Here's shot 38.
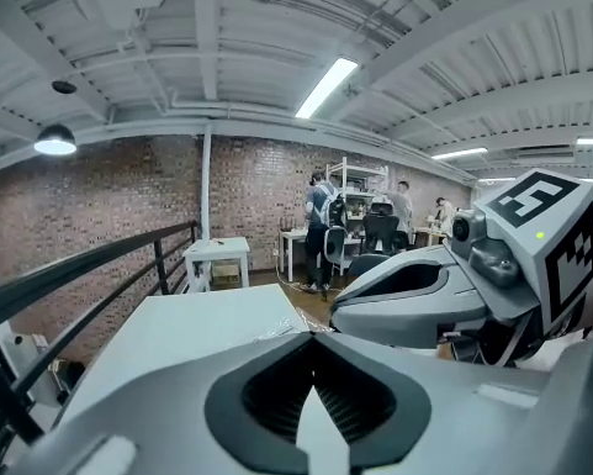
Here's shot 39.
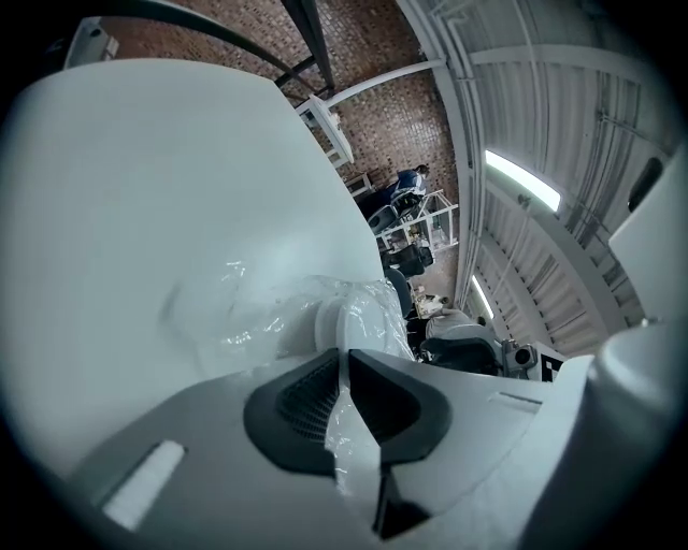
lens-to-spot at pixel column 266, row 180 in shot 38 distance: 3.03 m
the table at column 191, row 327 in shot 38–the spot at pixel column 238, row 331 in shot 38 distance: 0.16 m
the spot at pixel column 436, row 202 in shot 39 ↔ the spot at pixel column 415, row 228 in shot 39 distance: 0.67 m
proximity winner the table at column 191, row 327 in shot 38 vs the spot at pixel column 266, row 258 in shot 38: the table at column 191, row 327 in shot 38
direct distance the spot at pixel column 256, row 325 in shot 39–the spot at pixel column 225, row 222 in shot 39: 0.08 m
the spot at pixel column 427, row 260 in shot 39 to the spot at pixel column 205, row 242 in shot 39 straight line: 2.57 m
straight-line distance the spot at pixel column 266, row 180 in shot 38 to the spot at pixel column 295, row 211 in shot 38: 0.71 m
